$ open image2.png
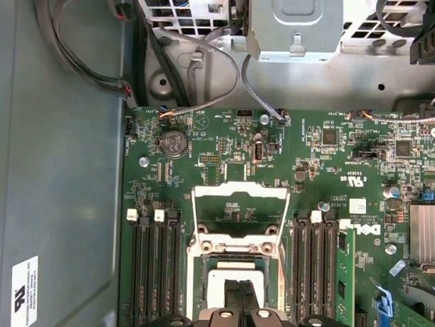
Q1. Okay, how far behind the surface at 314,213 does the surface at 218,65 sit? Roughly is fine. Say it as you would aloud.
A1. four centimetres

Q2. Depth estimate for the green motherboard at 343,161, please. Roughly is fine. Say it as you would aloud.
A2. twenty-three centimetres

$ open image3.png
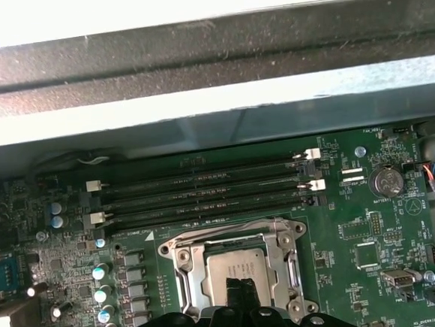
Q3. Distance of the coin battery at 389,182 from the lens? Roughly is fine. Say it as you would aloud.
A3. twenty centimetres

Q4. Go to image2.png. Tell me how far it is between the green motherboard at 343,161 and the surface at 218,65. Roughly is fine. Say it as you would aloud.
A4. thirteen centimetres

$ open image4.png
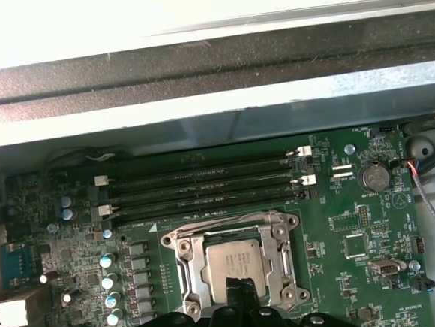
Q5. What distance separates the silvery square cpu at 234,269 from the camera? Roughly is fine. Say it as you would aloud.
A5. twenty-one centimetres

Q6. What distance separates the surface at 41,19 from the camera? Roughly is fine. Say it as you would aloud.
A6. twenty-five centimetres

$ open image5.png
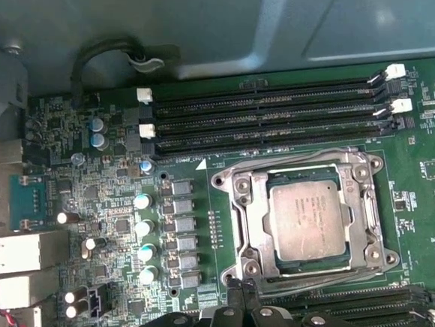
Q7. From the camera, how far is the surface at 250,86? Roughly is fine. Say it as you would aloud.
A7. eighteen centimetres

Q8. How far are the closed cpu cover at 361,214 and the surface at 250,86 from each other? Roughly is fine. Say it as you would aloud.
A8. ten centimetres

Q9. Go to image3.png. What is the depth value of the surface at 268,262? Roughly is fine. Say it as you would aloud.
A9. twenty centimetres

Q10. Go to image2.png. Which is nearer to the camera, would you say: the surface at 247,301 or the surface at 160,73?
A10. the surface at 247,301

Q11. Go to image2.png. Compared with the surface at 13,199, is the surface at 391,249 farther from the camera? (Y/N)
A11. Y

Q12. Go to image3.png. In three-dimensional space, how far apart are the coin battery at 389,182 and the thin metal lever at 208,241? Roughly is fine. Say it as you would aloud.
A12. thirteen centimetres

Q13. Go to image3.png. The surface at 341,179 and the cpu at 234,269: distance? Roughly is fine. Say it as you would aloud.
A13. ten centimetres

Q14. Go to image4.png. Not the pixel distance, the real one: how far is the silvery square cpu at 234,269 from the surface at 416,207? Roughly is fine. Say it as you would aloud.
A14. sixteen centimetres

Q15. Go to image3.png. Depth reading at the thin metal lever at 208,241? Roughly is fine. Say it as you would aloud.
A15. twenty centimetres

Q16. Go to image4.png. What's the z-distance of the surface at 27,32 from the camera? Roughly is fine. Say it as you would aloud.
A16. twenty-five centimetres

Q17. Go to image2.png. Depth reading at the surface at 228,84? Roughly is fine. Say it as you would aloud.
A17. twenty-five centimetres

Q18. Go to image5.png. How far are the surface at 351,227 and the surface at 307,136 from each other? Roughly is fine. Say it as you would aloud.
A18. six centimetres

